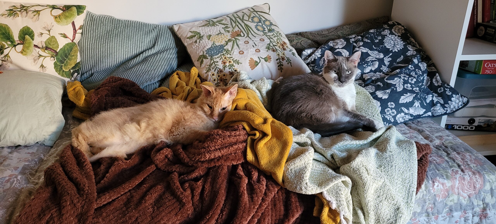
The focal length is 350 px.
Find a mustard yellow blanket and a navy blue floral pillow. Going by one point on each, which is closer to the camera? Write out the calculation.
Mustard yellow blanket: at (241, 112), depth ≈ 92.4 cm
Navy blue floral pillow: at (393, 73), depth ≈ 124.7 cm
Comparison: 92.4 < 124.7
Closer to the camera: mustard yellow blanket
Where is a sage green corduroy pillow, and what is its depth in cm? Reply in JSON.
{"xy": [127, 51], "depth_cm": 129.5}
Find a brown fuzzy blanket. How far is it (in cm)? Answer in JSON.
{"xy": [422, 163], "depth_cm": 91.4}
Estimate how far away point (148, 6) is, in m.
1.387
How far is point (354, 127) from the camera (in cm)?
103.3
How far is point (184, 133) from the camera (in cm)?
95.4
